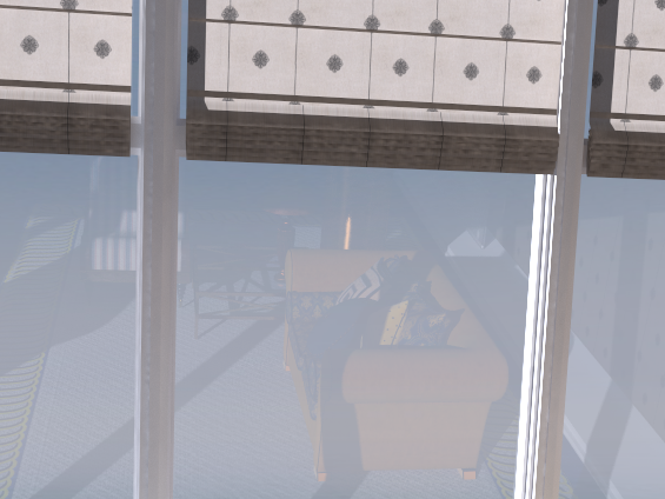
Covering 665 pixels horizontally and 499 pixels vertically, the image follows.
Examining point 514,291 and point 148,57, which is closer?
point 148,57

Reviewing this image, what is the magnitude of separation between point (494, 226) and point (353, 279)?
4.10 m

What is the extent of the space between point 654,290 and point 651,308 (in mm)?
511

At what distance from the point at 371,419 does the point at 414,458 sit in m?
1.49

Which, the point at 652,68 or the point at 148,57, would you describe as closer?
the point at 148,57

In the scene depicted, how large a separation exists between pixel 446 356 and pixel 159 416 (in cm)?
2309

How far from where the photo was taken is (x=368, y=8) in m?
3.76

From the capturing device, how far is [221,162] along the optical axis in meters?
26.7

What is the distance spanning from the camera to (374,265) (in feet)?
87.3

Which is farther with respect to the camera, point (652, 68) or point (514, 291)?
point (514, 291)

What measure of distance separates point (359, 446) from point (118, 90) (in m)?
22.7

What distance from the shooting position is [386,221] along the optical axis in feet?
88.5

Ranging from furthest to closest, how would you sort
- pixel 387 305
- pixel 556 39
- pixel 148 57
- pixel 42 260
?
pixel 387 305, pixel 42 260, pixel 556 39, pixel 148 57

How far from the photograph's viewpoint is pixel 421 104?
12.5 ft

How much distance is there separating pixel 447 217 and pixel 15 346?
36.8 ft

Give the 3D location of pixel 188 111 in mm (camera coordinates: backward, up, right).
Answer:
(-3659, 476, -496)

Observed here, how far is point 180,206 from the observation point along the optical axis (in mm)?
25961

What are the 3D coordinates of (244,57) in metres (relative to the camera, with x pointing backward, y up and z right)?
(-3.70, 0.67, -0.31)

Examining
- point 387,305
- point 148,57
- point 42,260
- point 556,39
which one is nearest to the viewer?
point 148,57

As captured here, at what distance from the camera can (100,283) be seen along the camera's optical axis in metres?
24.8

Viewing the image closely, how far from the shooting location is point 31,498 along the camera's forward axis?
2351cm

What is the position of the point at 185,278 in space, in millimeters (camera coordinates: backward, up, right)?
(-25475, -711, -3575)

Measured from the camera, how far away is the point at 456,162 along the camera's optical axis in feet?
12.5
